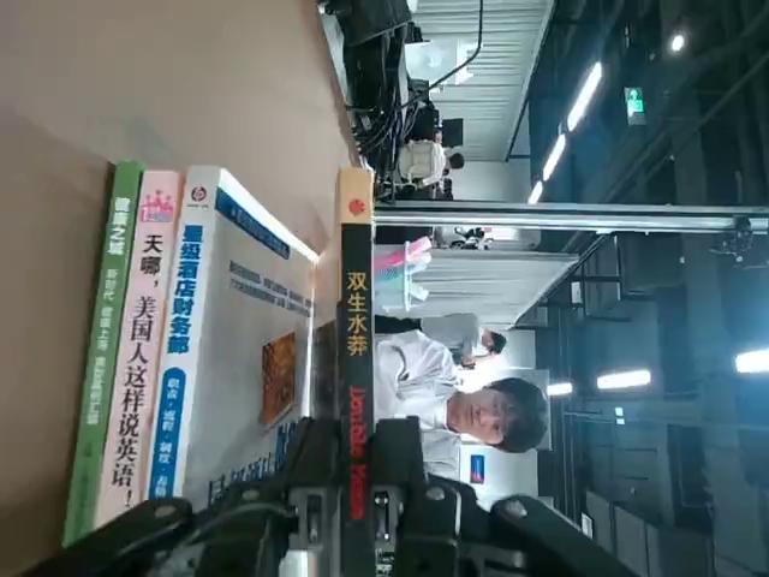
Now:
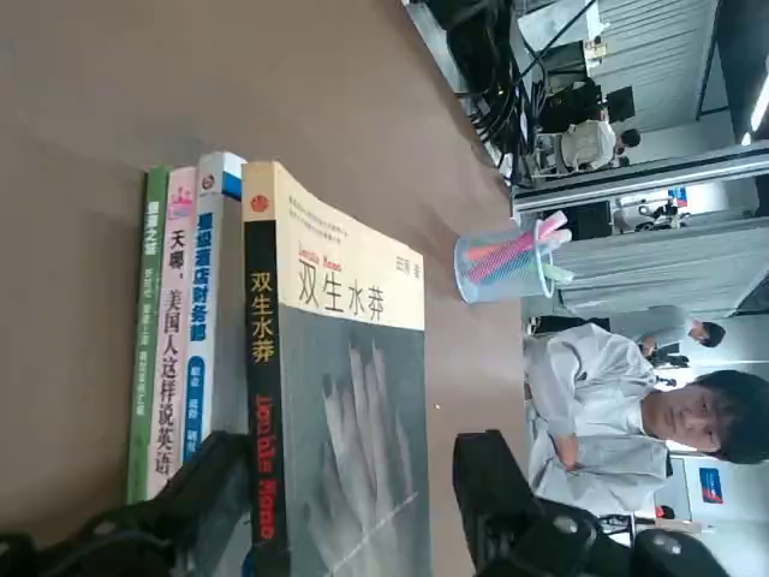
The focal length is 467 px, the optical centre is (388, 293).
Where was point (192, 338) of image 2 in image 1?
[171, 349]
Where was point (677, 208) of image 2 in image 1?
[483, 233]
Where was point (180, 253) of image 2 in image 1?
[156, 259]
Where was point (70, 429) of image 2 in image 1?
[21, 442]
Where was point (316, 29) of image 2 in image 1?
[255, 27]
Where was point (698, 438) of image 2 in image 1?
[488, 432]
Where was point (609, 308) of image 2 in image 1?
[424, 311]
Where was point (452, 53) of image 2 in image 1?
[345, 65]
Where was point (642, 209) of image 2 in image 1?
[457, 229]
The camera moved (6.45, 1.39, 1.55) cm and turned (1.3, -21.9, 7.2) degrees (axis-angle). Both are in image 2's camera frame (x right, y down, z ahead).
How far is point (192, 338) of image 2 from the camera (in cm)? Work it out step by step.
In image 1: (171, 349)
Lens distortion: small
Without the rotation = (171, 349) rotated by (-1.3, 21.9, -7.2) degrees = (371, 368)
Parallax in x = 371 - 192 = 179 px
Pixels from centre = 371 - 388 = -17 px
Depth = (focal length * move right - pixels from centre * move ahead) / parallax = (467 * 6.45 - (-17) * 1.55) / 179 = (3012.15 - (-26.35)) / 179 = 3038.5 / 179 = 17.0 cm
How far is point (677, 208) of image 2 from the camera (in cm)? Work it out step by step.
In image 1: (483, 233)
Lens distortion: small
Without the rotation = (483, 233) rotated by (-1.3, 21.9, -7.2) degrees = (685, 209)
Parallax in x = 685 - 677 = 8 px, too small to triangulate
Depth ~ 559.1 cm
